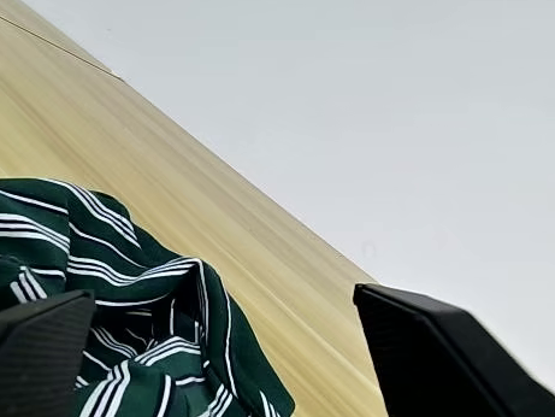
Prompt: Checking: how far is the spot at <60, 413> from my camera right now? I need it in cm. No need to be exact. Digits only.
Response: 7

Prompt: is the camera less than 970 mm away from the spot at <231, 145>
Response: Yep.

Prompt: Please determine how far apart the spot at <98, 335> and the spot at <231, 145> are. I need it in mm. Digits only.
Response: 556

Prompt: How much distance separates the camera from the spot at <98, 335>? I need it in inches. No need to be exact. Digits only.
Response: 6

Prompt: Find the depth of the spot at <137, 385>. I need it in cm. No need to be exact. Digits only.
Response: 12

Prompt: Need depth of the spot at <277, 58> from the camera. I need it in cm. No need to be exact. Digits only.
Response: 65

